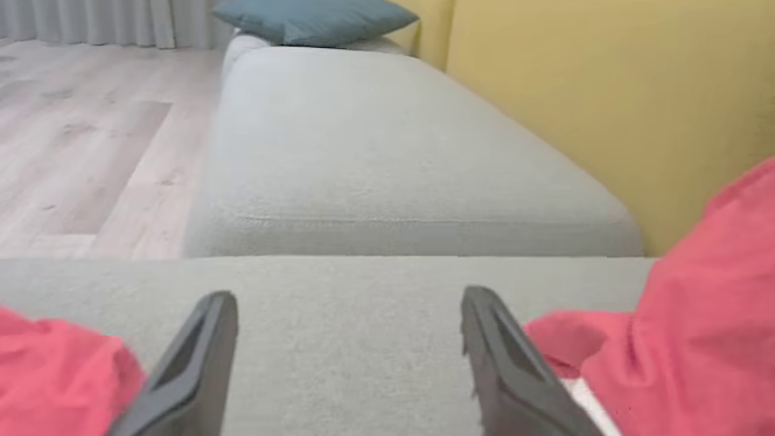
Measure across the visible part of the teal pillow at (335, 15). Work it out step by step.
Physical span ≈ 63.5 cm
Endpoints: (215, 15), (416, 15)
Span in pixels = 416 − 215 = 201 px
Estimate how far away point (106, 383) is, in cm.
23.4
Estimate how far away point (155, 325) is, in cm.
36.4
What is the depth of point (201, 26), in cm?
347.4
